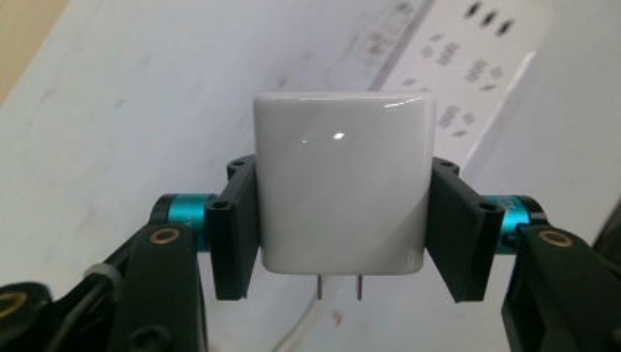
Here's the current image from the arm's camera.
[request] Splitting the picture with one vertical line so the power strip and the white charger block seen at (346, 143) land on different sides, which side gets the power strip: left or right?
[reply] Right.
[request] Turn the image a quarter turn anticlockwise: which of the white charger block seen at (346, 143) or the power strip is then nearer the left-hand edge?
[reply] The power strip.
[request] Would choosing the white charger block seen at (346, 143) be an error if the request was for whichever of the white charger block seen at (346, 143) and the power strip is further right in the image?
[reply] Yes.
[request] Suppose we store range-from-camera for the power strip and the white charger block seen at (346, 143). Which gets the maximum of the two ranges, the white charger block seen at (346, 143) or the power strip?
[reply] The power strip.
